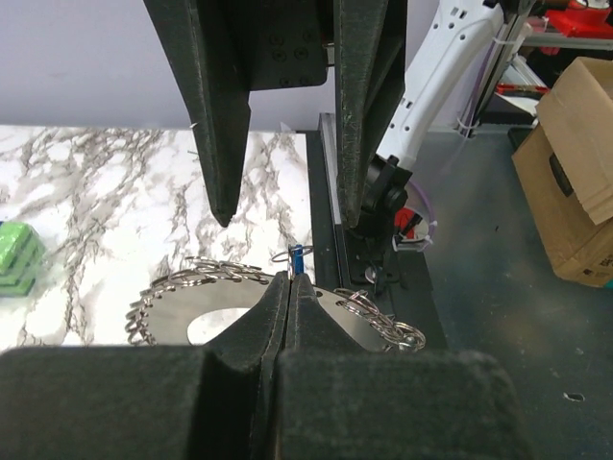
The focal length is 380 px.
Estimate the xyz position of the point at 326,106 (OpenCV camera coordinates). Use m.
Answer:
(0.040, -0.251, 0.763)

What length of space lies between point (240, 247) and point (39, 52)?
1.642 ft

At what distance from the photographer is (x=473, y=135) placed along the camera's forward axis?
76.7 centimetres

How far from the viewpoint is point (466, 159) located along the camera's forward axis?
715 mm

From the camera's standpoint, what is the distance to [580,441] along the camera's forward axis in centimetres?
40.3

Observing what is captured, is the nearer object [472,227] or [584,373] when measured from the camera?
[584,373]

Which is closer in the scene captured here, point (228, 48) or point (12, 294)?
point (228, 48)

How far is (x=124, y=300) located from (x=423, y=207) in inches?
18.35

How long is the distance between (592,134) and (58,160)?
2.660ft

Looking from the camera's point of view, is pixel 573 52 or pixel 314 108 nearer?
pixel 314 108

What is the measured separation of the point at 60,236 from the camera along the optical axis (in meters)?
0.54

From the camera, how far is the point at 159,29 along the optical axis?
12.8 centimetres

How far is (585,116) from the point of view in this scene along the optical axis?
50.6cm

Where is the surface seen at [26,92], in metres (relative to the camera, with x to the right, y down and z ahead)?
(-0.523, -0.256, 0.701)

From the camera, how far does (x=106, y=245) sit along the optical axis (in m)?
0.53

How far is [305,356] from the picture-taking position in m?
0.03

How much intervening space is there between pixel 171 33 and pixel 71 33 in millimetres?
658
